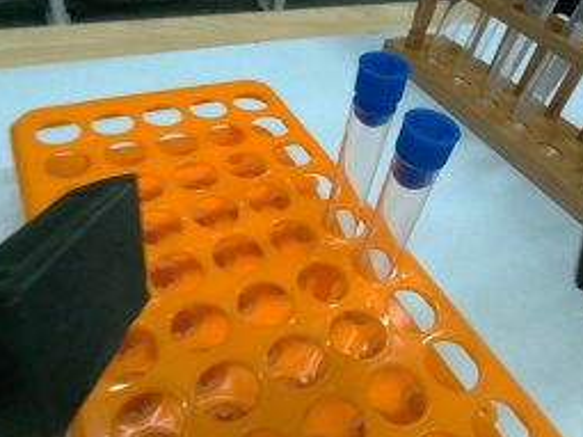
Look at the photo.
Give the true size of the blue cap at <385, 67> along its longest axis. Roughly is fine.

2 centimetres

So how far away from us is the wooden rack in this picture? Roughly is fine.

33 centimetres

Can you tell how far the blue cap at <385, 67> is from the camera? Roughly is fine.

15 centimetres

